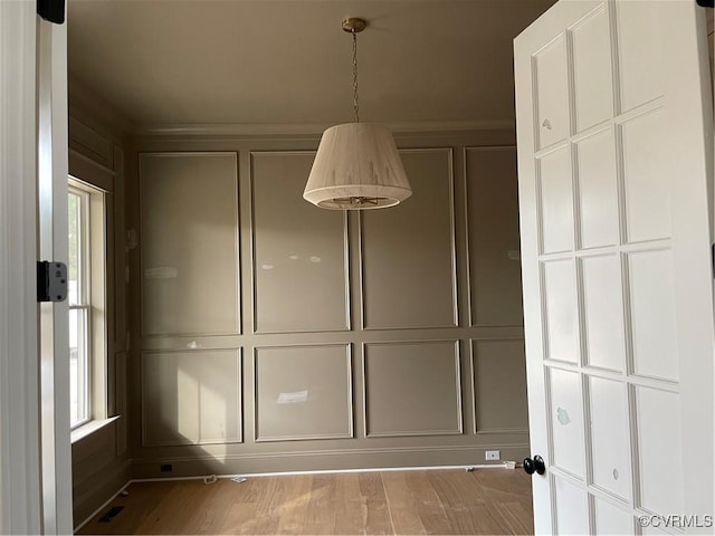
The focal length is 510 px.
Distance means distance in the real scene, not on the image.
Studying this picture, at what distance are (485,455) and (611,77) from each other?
352 cm

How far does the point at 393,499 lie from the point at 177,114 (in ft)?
10.4

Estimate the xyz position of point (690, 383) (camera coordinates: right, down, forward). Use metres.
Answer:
(0.64, 0.22, 0.98)

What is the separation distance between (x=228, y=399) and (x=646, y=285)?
3515 mm

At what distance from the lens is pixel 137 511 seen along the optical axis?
132 inches

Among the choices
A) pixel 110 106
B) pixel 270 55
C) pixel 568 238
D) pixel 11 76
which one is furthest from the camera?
pixel 110 106

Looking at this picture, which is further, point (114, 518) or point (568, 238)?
point (114, 518)

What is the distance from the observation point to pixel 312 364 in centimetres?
409

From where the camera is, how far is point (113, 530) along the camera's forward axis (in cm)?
307

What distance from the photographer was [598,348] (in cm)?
128

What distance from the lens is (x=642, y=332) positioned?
1.13m

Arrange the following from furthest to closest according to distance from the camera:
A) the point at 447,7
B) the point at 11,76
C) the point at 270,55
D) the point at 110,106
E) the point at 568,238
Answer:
the point at 110,106, the point at 270,55, the point at 447,7, the point at 568,238, the point at 11,76

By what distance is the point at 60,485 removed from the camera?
106cm

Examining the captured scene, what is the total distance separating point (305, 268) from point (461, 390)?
161 centimetres

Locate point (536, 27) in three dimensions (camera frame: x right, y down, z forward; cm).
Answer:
(54, -72, 153)

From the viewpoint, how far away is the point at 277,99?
11.6 ft

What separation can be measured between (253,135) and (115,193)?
114 cm

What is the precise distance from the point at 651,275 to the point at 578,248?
0.26m

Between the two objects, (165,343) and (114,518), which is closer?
(114,518)

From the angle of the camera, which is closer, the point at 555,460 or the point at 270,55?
the point at 555,460

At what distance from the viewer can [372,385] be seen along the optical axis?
4117 mm

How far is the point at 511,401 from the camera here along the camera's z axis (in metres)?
4.15

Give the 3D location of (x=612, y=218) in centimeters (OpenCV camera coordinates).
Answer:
(61, -12, 121)
